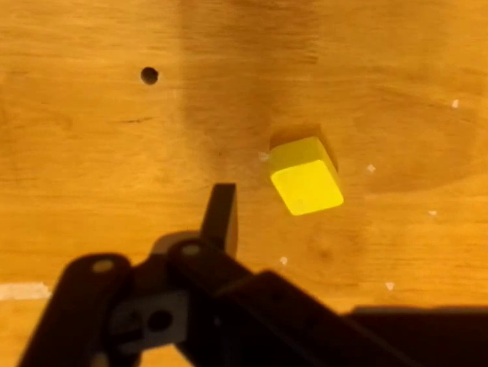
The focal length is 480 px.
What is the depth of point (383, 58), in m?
0.253
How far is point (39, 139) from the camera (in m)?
0.265
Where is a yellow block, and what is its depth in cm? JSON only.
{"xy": [303, 173], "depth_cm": 24.8}
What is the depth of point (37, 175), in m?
0.273
